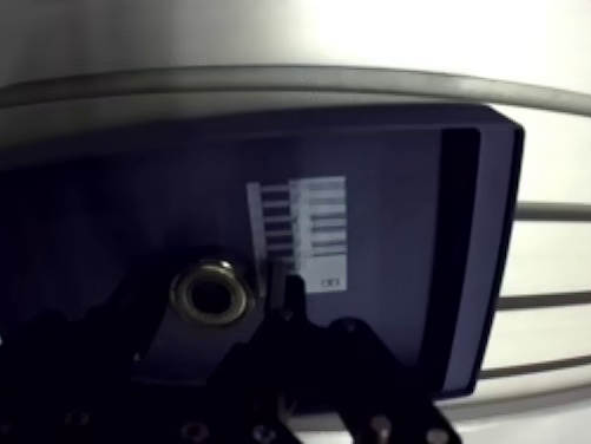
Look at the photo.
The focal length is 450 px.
Report the depth value at the point at (490,344). Give it in cm.
Answer:
21.4 centimeters from the camera.
Depth reading at the point at (353,271)? Give it in cm.
Answer:
Around 18.0 centimeters.
How far into the scene is the point at (569,109), counting from the camera? Give it in cm.
Answer:
Roughly 16.2 centimeters.
The point at (529,415): more than 13 centimeters from the lens or not? Yes or no?
Answer:
Yes.
